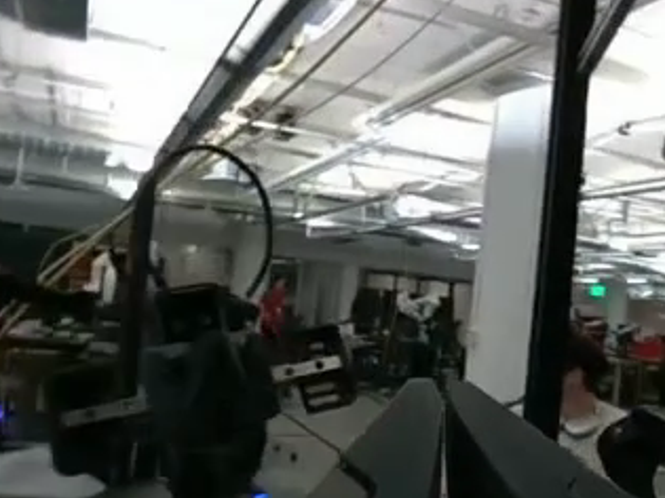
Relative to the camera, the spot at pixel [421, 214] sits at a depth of 5.22 m.
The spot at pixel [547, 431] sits 0.75 m from the camera.
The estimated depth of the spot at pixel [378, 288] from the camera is 5.05 m.
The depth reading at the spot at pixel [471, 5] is 3.69 m.
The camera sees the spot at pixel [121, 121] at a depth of 4.92 m.
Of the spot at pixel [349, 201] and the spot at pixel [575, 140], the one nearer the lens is the spot at pixel [575, 140].
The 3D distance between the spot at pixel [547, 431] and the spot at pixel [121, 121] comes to 4.63 m.
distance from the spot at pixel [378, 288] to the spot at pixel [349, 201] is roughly 0.72 m
